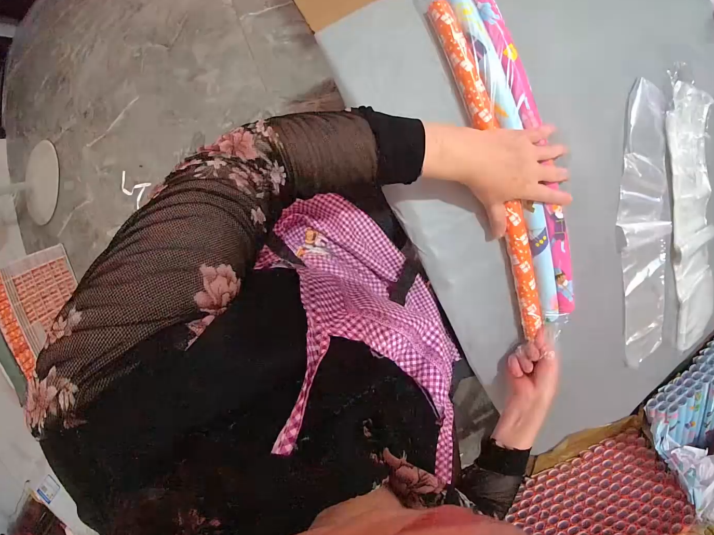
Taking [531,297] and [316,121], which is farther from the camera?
[531,297]

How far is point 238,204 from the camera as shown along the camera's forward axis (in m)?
0.199

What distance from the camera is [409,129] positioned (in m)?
0.278

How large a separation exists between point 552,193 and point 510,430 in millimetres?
322

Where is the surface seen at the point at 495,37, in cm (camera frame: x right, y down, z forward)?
(15.5, -27.5, 28.0)

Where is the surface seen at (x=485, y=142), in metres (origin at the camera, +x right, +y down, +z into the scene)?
(0.125, -0.125, 0.282)

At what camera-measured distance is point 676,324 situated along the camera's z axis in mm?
388

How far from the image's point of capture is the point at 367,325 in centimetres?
24.7

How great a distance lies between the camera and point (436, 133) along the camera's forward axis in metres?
0.272

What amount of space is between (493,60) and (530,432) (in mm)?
487

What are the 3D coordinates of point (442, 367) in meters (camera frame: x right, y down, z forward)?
(0.081, 0.097, 0.291)

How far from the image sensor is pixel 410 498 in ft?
0.527

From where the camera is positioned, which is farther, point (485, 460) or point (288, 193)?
point (485, 460)

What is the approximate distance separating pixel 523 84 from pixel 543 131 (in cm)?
6.4

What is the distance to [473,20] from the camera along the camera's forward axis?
275 millimetres

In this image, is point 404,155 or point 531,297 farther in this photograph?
point 531,297

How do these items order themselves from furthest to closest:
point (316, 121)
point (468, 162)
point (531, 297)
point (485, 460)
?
point (485, 460)
point (531, 297)
point (468, 162)
point (316, 121)

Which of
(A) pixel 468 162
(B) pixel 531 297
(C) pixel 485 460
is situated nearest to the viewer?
(A) pixel 468 162

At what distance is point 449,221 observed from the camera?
1.219ft

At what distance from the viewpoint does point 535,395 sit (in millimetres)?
365

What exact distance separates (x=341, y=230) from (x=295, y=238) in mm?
67

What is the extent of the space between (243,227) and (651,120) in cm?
56.2

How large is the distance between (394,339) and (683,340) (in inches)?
25.88
